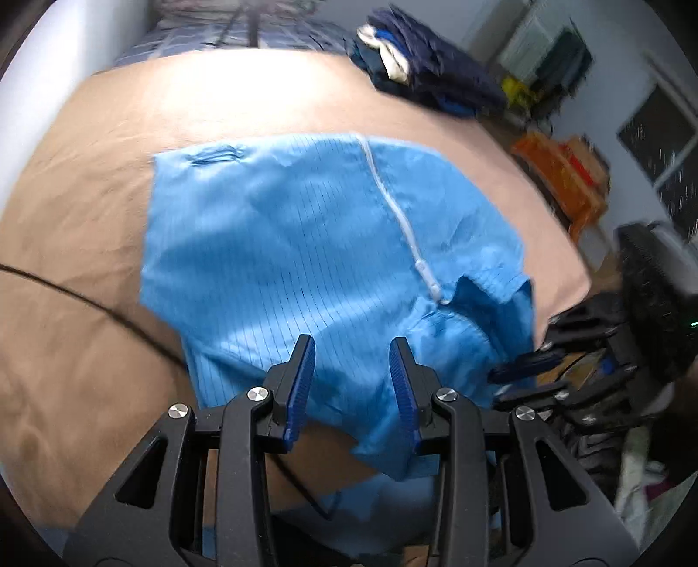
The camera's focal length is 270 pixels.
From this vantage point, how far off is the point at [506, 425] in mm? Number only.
63
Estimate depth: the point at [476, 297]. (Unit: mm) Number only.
175
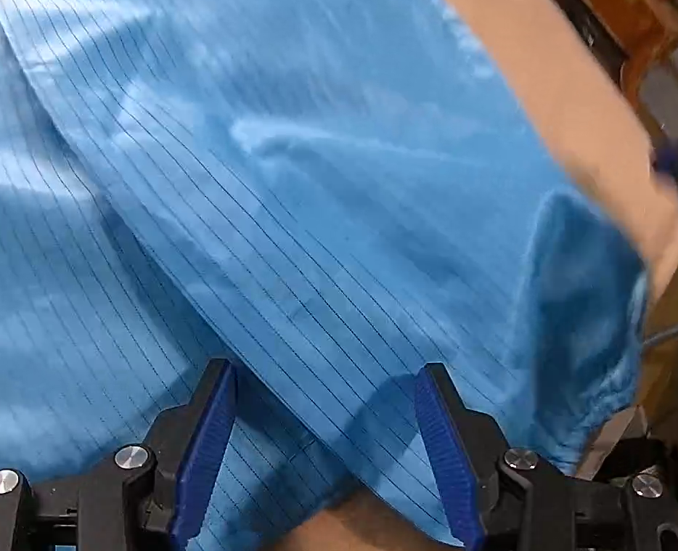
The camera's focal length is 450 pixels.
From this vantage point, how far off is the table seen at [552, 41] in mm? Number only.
313
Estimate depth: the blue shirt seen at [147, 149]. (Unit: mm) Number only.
123
